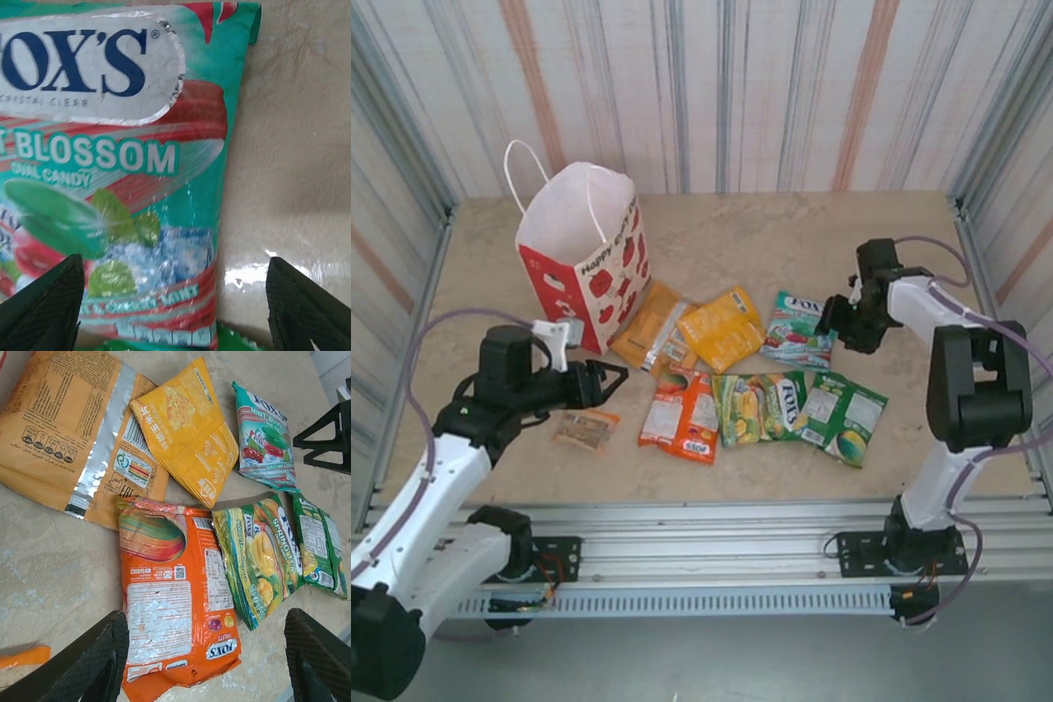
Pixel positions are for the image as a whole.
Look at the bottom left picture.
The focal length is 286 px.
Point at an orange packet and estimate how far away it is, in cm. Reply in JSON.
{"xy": [180, 621], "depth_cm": 24.3}
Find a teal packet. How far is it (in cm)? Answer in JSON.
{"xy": [264, 439], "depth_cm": 40.5}
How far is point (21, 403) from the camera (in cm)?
20.5
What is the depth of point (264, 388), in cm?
51.5
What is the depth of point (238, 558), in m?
0.307
